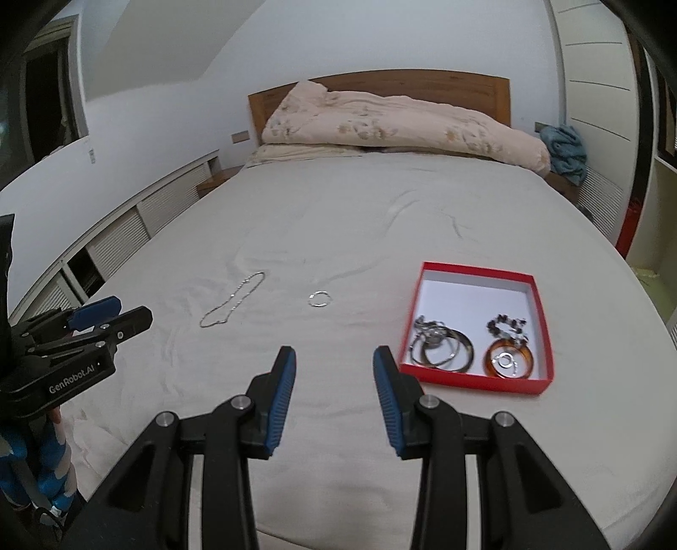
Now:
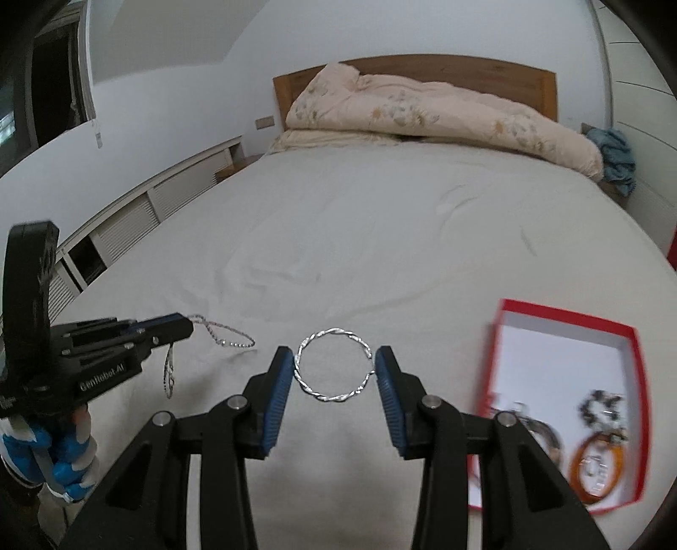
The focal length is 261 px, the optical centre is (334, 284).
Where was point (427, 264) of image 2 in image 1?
[378, 248]
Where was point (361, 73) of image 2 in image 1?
[328, 90]
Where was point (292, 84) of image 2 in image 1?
[265, 101]
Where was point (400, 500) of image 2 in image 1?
[367, 377]
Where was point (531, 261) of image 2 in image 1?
[456, 241]
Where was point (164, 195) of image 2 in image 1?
[152, 209]
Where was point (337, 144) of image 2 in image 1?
[308, 157]
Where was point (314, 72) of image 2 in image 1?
[286, 90]
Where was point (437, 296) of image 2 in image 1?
[383, 267]
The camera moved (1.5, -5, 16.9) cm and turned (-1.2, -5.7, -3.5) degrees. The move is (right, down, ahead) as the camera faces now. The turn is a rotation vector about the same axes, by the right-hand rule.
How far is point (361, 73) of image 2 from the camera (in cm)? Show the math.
In image 1: (328, 90)
Lens distortion: too large to triangulate
Estimated depth ≈ 117.4 cm
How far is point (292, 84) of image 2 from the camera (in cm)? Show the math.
In image 1: (265, 101)
Lens distortion: too large to triangulate
Estimated depth ≈ 134.0 cm
